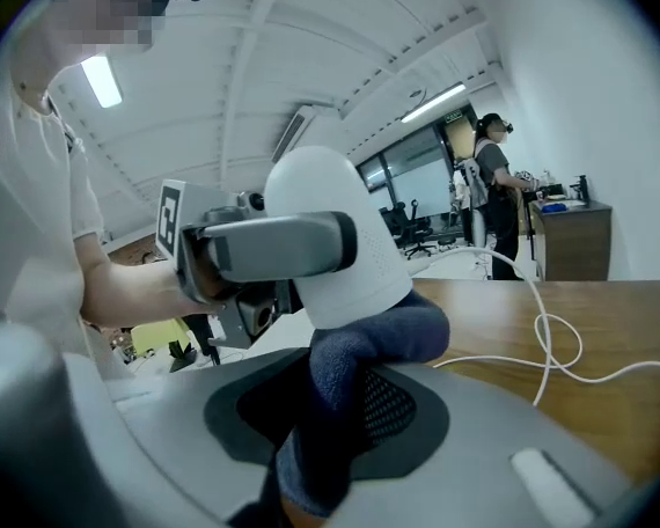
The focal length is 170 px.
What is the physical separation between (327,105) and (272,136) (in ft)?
3.55

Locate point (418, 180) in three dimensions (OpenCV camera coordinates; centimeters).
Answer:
(210.4, -200.8, 369.1)

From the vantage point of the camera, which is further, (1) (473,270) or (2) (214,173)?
(2) (214,173)

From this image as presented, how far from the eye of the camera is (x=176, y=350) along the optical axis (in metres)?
1.71

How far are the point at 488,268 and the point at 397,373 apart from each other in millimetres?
2485

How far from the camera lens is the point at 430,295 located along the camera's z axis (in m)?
0.42

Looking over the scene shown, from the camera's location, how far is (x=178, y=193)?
10.1 centimetres

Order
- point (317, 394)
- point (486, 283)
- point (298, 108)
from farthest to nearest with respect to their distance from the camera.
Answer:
point (298, 108)
point (486, 283)
point (317, 394)

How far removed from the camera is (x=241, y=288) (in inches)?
5.19

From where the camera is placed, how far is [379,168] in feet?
14.32

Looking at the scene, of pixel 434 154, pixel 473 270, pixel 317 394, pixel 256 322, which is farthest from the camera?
pixel 434 154

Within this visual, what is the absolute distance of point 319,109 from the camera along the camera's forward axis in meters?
2.06

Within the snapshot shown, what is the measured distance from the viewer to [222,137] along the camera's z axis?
1.92m

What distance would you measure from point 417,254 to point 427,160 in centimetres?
224.1

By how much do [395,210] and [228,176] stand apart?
362.4cm

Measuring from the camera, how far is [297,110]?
219.6 centimetres

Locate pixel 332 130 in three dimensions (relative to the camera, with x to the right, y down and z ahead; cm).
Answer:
(5.0, -260.1, 293.6)

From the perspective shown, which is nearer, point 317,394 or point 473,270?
point 317,394

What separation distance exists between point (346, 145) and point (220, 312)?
464.4 centimetres

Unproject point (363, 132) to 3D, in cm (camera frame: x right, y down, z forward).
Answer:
(72.3, -291.9, 333.3)

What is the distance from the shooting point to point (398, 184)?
412.7 centimetres

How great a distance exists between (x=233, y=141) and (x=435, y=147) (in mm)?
4013

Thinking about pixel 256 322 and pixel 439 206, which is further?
pixel 439 206
